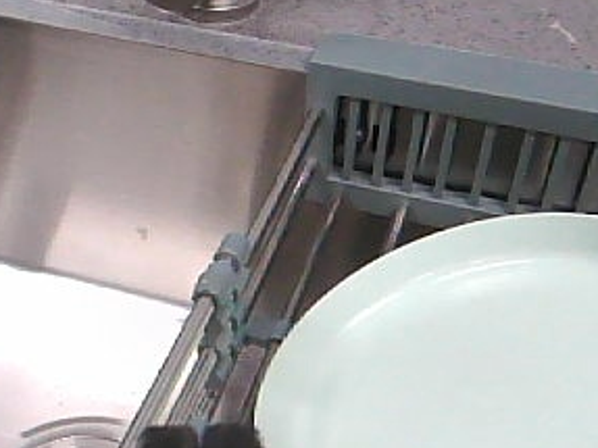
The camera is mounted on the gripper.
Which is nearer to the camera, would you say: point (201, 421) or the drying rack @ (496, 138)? Point (201, 421) is closer to the camera.
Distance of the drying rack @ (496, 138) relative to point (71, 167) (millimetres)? I get 260 millimetres.
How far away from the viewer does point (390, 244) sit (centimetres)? Around 53.9 centimetres.
